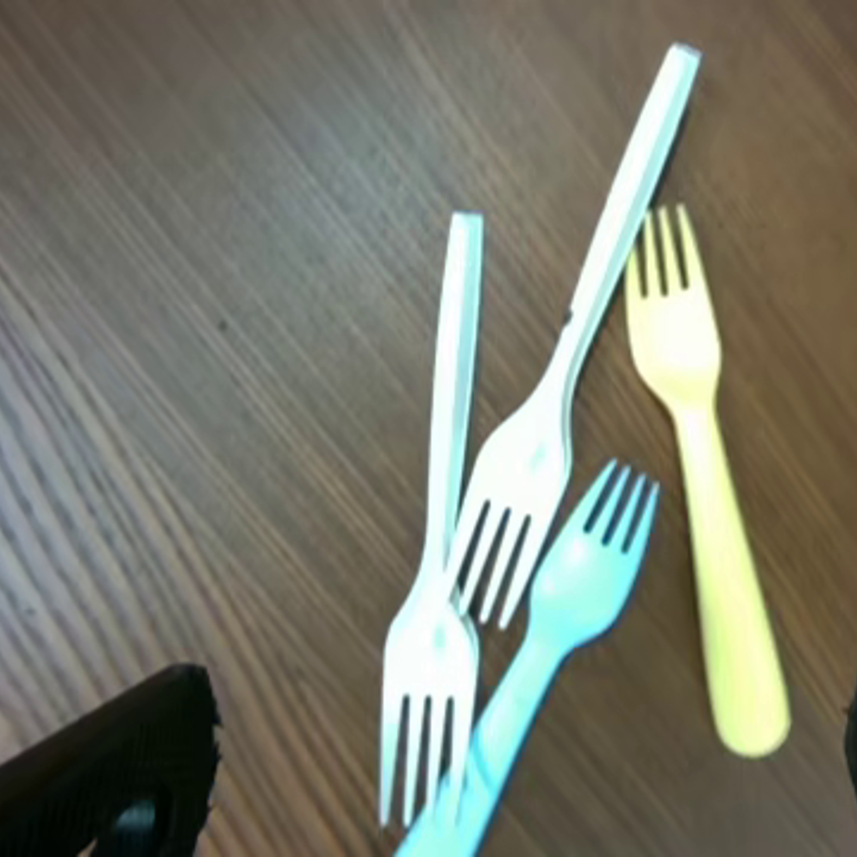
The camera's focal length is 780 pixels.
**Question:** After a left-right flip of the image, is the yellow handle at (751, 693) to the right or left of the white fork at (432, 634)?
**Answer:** Left

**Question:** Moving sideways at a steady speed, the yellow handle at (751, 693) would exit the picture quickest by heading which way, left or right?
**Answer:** Right

